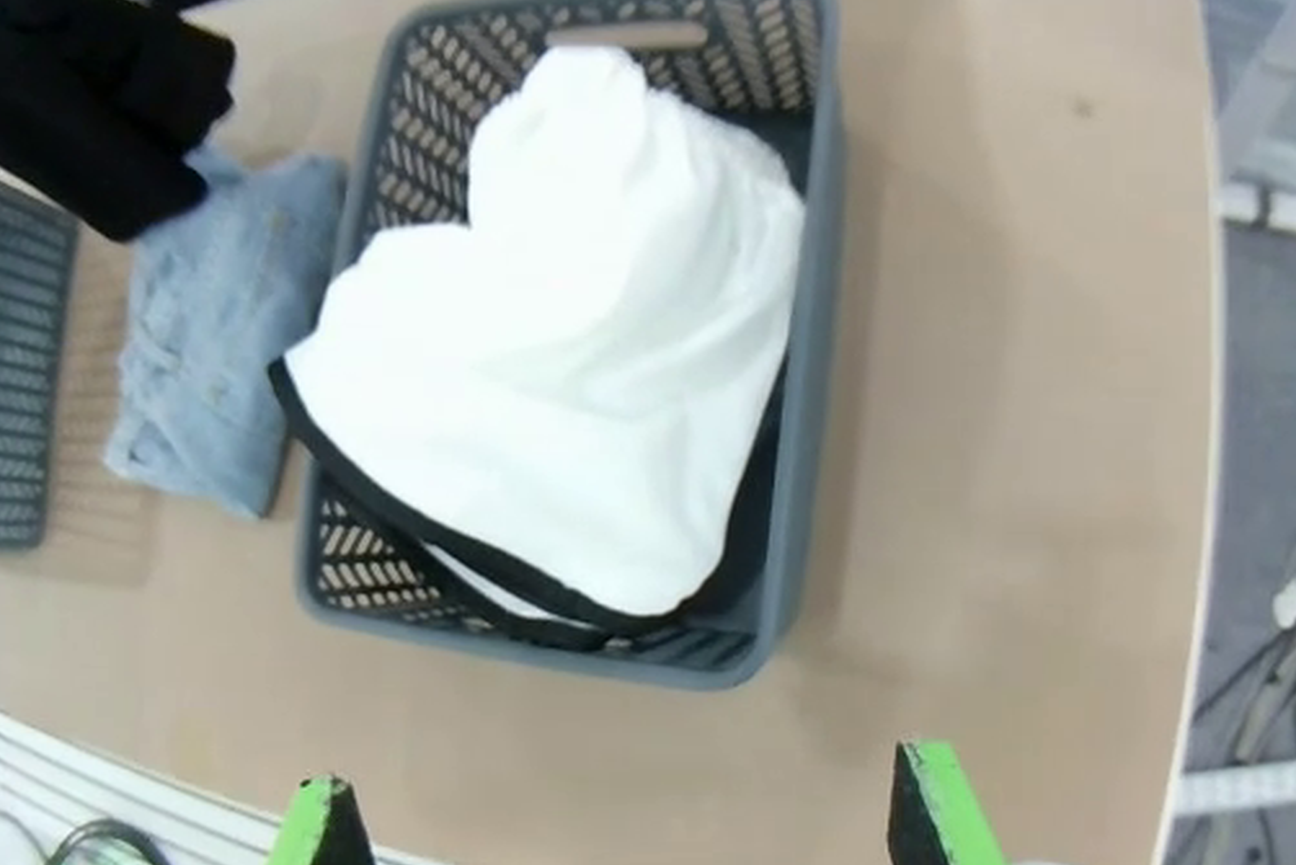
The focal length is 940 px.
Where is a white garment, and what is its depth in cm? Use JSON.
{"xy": [548, 373], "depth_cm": 34.9}
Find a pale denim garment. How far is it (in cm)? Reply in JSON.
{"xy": [233, 277], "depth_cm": 51.2}
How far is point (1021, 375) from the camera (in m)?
0.441
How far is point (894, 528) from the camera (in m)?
0.458
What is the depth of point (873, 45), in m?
0.464
